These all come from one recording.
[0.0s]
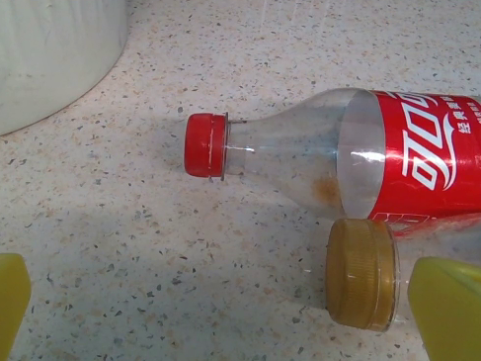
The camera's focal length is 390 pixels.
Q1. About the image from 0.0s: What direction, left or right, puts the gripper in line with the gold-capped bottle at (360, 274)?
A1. right

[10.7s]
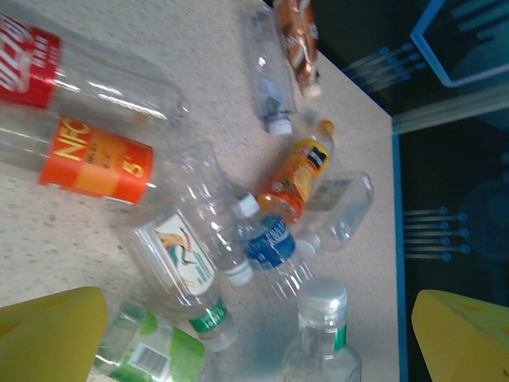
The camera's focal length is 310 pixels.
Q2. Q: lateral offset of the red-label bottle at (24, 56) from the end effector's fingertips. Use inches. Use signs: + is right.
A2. -6

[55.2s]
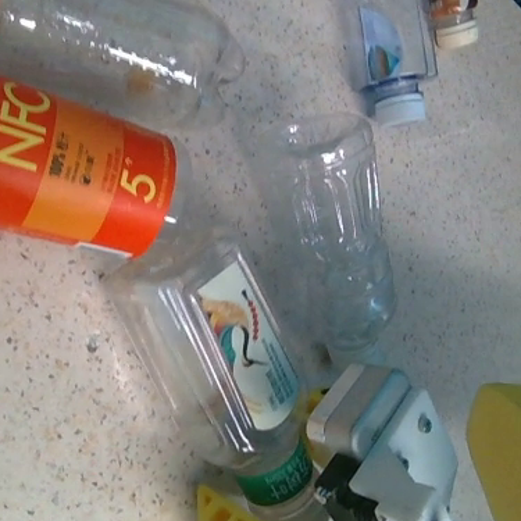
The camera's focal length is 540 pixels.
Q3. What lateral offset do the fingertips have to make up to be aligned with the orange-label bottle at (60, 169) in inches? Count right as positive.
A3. -2

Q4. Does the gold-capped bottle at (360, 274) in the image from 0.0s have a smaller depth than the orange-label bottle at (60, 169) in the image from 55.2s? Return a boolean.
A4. true

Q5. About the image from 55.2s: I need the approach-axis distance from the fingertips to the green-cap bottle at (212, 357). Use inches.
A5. 4

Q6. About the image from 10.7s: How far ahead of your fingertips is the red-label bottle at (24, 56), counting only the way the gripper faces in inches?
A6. 6

